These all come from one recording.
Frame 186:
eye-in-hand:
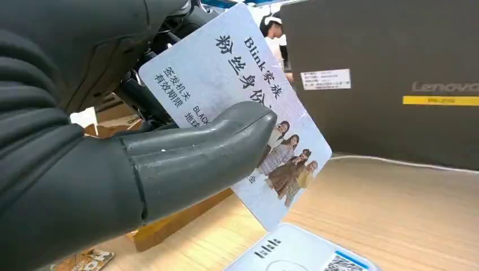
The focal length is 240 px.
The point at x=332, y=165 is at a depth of 14 in.
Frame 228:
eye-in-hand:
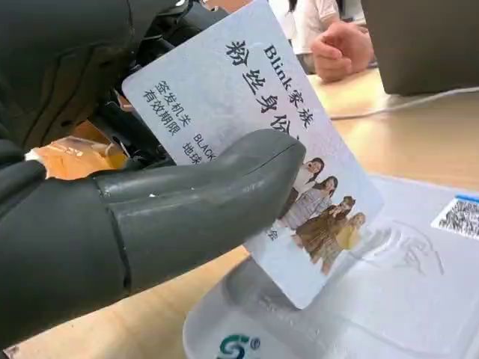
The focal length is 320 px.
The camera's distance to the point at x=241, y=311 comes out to 5 in.
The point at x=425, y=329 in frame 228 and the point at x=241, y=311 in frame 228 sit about 2 in from each other.
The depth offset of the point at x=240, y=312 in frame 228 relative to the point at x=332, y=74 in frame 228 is -14 in.
